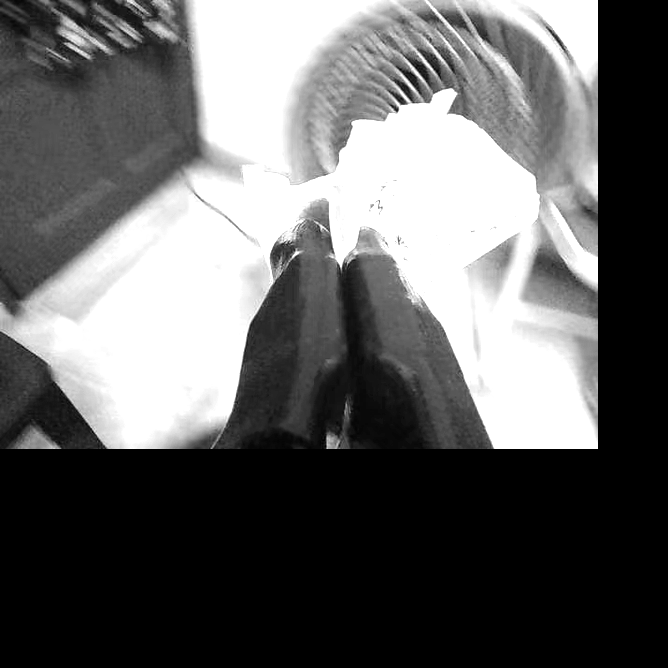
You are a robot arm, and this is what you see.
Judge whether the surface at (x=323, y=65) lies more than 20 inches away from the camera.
No
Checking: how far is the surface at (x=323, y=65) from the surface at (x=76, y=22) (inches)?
Around 27.4 inches
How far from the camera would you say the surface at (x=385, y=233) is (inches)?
Around 4.2 inches
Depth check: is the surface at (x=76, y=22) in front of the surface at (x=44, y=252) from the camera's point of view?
Yes
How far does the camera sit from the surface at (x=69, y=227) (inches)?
Around 38.1 inches
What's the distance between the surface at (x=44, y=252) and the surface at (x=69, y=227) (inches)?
Around 3.2 inches
